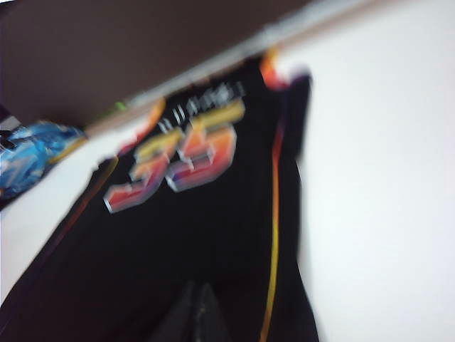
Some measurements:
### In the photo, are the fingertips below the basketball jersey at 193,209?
Yep

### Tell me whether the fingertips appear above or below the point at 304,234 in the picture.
Below

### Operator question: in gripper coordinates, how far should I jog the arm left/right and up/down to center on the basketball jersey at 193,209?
3.7 cm to the left, then 14.2 cm down

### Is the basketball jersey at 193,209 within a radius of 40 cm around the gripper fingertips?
Yep

